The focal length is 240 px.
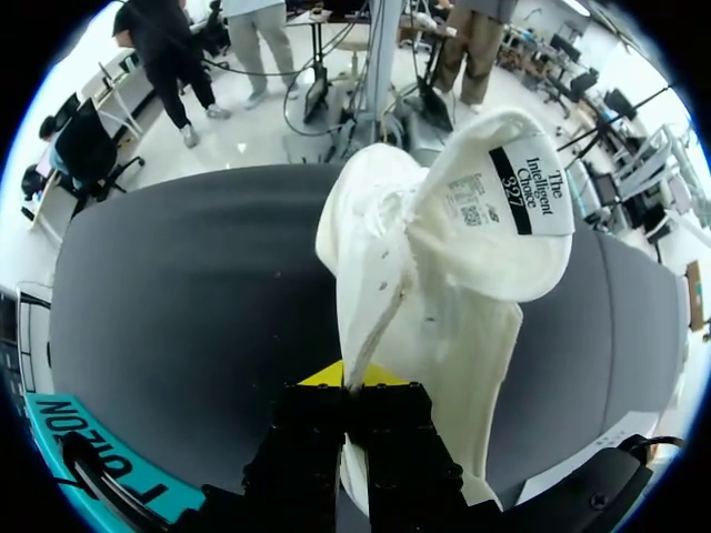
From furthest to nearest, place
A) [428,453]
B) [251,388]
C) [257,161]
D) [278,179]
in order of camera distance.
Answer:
1. [257,161]
2. [278,179]
3. [251,388]
4. [428,453]

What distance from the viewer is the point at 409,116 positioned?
2.948 feet

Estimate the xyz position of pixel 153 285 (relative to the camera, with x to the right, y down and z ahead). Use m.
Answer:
(-0.241, 0.016, 0.202)

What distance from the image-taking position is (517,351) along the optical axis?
7.63 inches

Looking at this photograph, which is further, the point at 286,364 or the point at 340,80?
the point at 340,80

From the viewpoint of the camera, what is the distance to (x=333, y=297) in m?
0.205

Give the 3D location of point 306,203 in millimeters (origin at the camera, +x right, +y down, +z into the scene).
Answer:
(-52, -71, 233)

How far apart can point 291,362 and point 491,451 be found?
23.0 centimetres

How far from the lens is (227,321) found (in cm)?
19.6

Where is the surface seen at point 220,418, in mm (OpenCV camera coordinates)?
(-132, 142, 168)

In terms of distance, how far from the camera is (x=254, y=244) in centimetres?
21.9

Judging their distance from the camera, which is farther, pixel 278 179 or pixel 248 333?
pixel 278 179

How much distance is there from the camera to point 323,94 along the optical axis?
73.2 cm

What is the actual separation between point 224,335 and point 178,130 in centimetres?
221.8

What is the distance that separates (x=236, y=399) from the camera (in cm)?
17.5

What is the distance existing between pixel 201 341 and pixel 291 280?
0.374 ft

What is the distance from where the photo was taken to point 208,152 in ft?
3.933

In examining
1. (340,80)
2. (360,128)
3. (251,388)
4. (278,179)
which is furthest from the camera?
(340,80)

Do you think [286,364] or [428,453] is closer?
[428,453]

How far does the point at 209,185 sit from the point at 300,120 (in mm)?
791

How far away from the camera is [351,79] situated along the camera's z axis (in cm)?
134.3

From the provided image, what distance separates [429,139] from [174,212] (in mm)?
942

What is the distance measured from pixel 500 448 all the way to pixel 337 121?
3.543 feet
